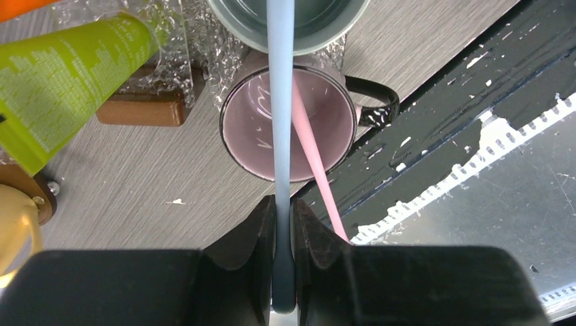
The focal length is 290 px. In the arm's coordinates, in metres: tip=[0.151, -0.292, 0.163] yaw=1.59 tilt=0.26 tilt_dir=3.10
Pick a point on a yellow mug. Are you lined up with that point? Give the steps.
Yellow mug: at (18, 208)
Where the gripper would land: (281, 91)
Gap right in the image ≈ -0.264 m
Gap up in the image ≈ -0.105 m
Image right, in the arm's axes = (cos(yaw), sin(yaw)) = (cos(1.59), sin(1.59)) = (-0.019, 1.000)
Image up, in the arm's axes = (-sin(yaw), cos(yaw)) = (-1.000, -0.019)
Move = gap right × image right + gap up × image up = -0.264 × (-0.019, 1.000) + (-0.105) × (-1.000, -0.019) = (0.110, -0.262) m
New position = tip + move = (0.151, -0.292) + (0.110, -0.262) = (0.261, -0.554) m
Length of the move = √(0.110² + (-0.262)²) = 0.284 m
Lined up (within 0.02 m)? 0.284 ≥ 0.02, so no
